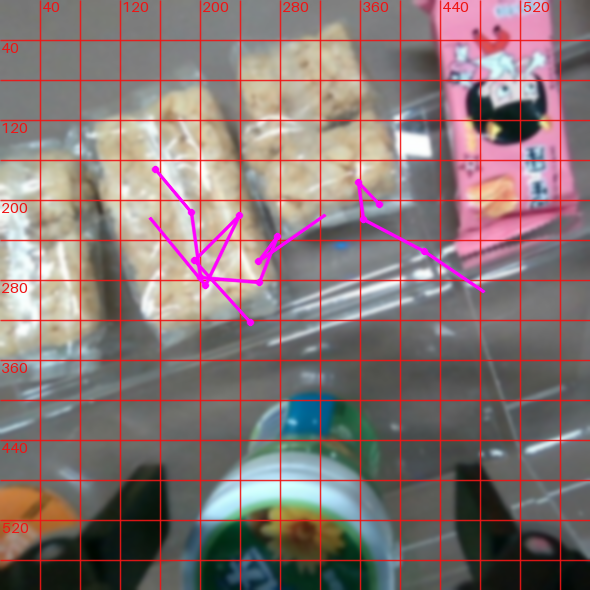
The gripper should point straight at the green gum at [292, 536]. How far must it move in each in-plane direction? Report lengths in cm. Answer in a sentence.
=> Move the gripper 0.4 cm left and 0.3 cm down.
